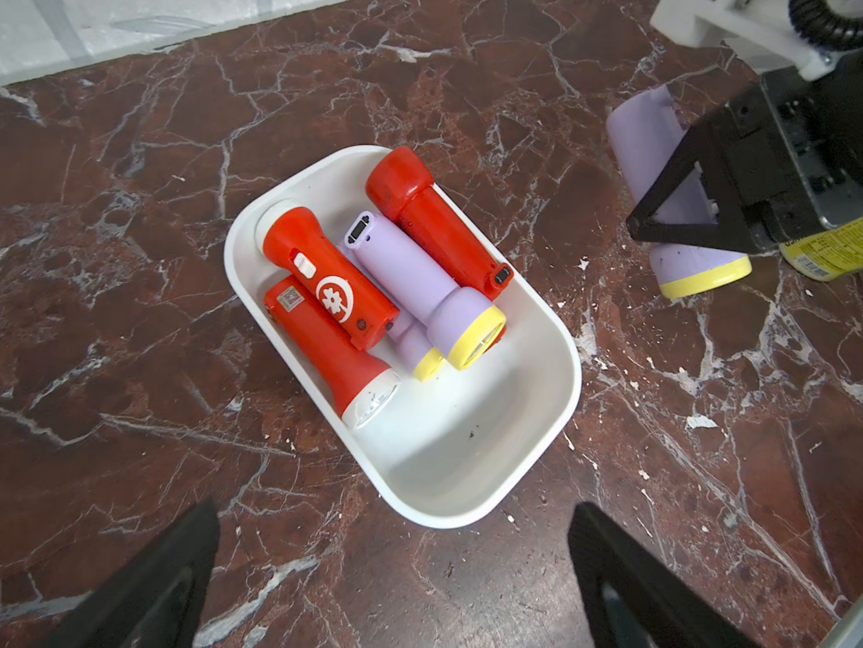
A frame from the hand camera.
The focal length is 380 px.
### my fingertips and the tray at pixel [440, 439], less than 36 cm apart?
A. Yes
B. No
A

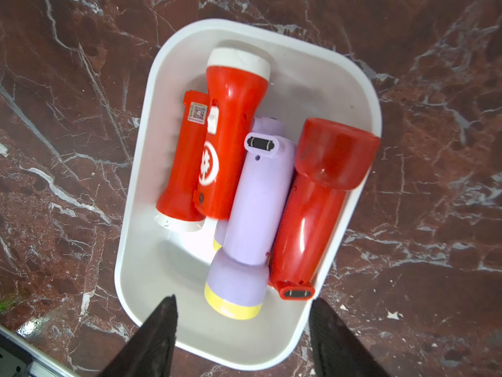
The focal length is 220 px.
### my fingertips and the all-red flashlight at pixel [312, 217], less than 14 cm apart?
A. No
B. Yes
B

